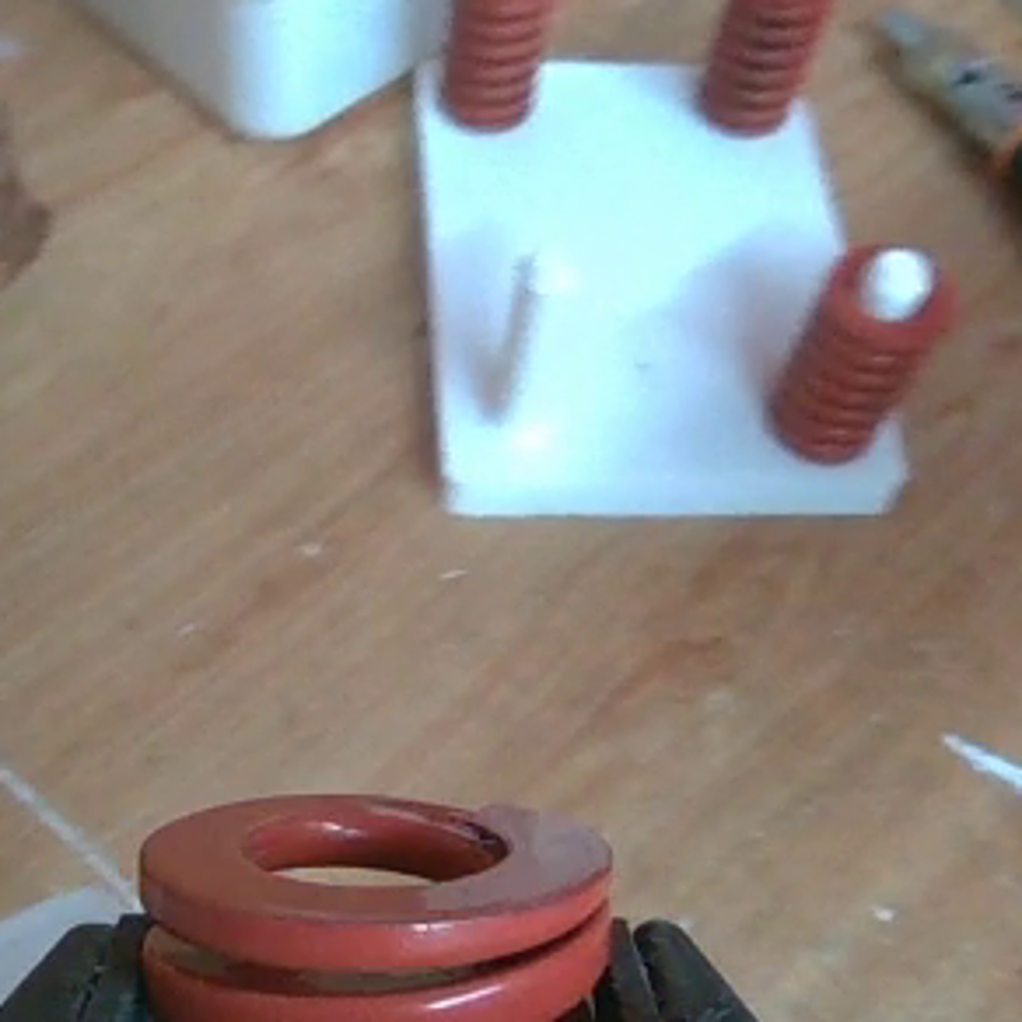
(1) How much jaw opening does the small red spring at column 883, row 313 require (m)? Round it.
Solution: About 0.03 m.
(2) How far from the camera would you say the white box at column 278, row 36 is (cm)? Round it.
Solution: The camera is 38 cm from the white box at column 278, row 36.
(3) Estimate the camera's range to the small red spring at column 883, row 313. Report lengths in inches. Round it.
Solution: 12 in or so.
